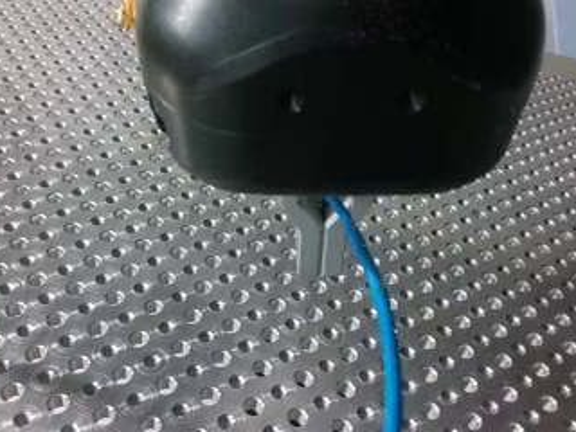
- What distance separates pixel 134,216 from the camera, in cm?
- 31.9 cm
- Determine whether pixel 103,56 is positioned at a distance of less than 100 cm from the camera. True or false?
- true
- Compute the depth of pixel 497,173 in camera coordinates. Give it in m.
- 0.429 m
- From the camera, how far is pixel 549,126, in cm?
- 50.1 cm
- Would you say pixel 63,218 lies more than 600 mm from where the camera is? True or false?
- false
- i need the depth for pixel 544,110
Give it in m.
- 0.523 m
